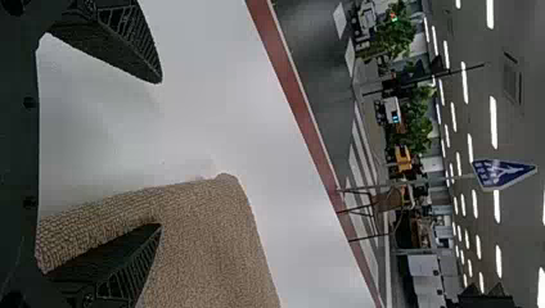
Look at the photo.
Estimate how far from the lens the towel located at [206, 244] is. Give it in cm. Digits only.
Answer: 22.2
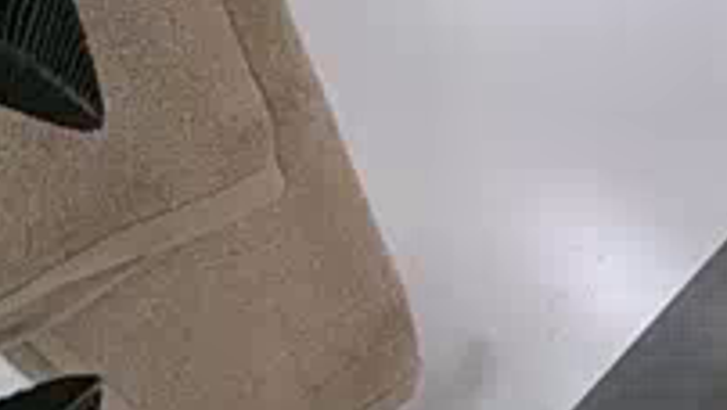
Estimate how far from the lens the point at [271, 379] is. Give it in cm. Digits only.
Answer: 41.4
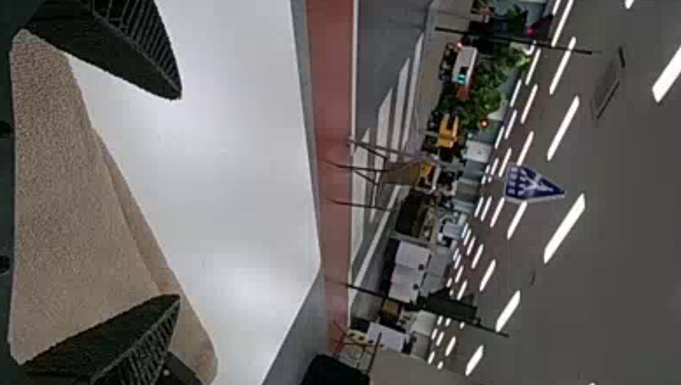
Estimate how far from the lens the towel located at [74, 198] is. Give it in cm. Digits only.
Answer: 28.0
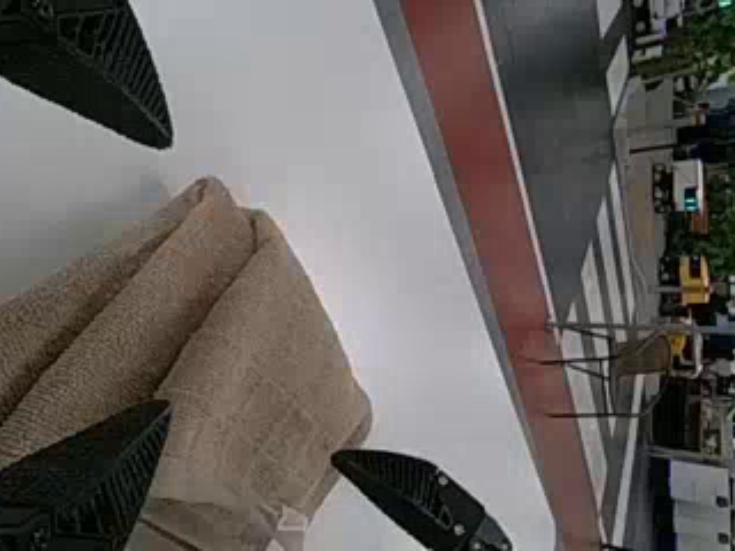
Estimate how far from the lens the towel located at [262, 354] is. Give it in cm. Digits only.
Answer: 27.0
